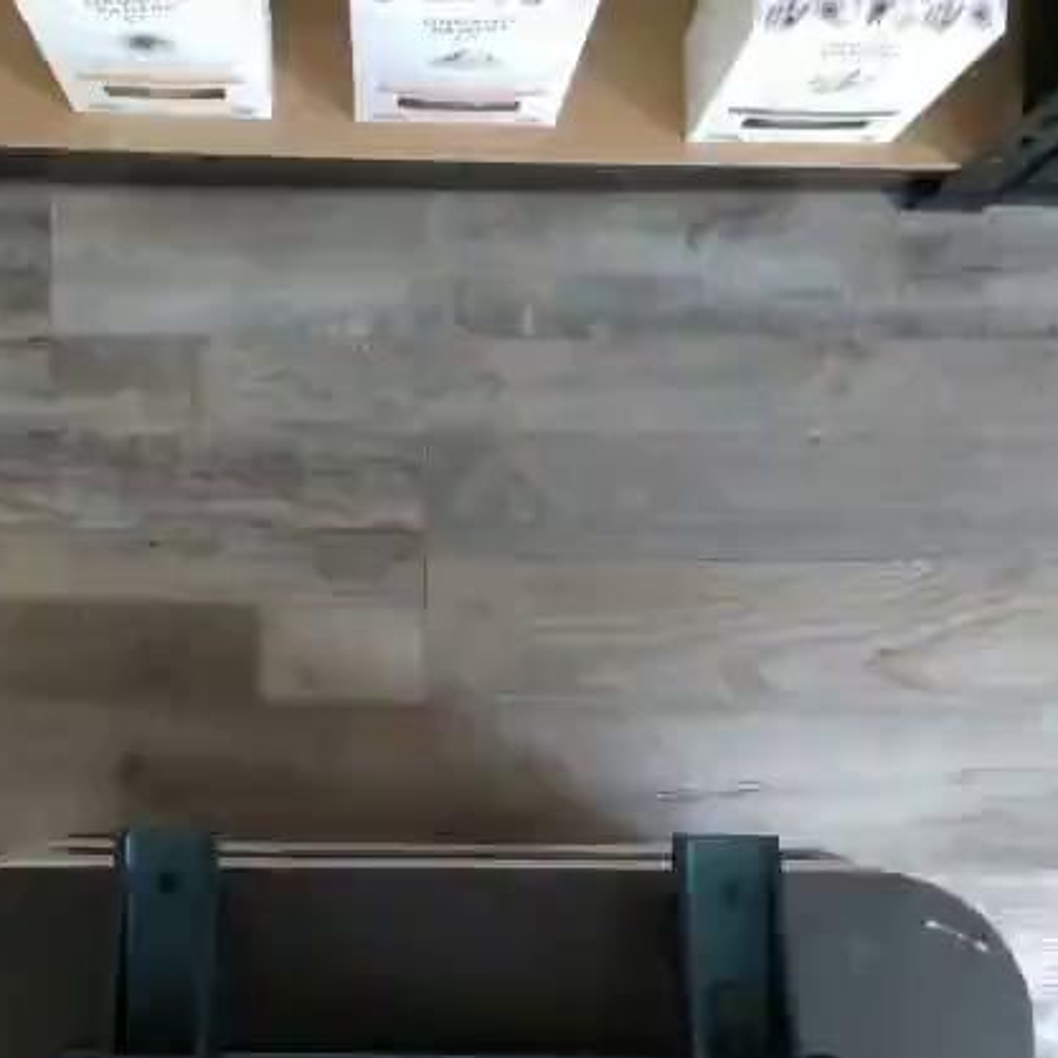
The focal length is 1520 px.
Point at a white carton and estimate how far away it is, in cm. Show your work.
Pixel: (432, 62)
Endpoints: (353, 63), (577, 63)
Apparent size = 577 - 353 = 224 px
True size ≈ 11.8 cm
Distance = focal length * true size / apparent size = 1520 * 11.8 / 224 = 80.1 cm
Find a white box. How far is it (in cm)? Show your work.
Pixel: (777, 69)
Endpoints: (688, 71), (962, 71)
Apparent size = 962 - 688 = 274 px
True size ≈ 15.3 cm
Distance = focal length * true size / apparent size = 1520 * 15.3 / 274 = 84.9 cm
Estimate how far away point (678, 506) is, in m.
0.99
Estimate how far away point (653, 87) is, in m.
0.92
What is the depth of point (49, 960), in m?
0.64
